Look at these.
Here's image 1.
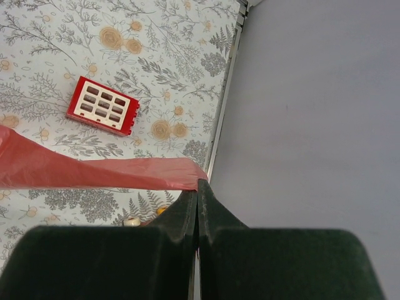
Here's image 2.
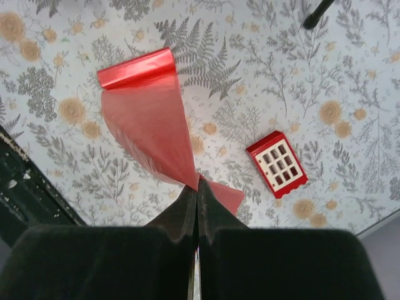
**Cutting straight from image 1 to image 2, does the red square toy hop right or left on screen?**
right

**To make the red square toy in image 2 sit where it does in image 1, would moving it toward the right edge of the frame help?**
no

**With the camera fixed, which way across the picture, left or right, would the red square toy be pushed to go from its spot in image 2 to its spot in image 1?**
left

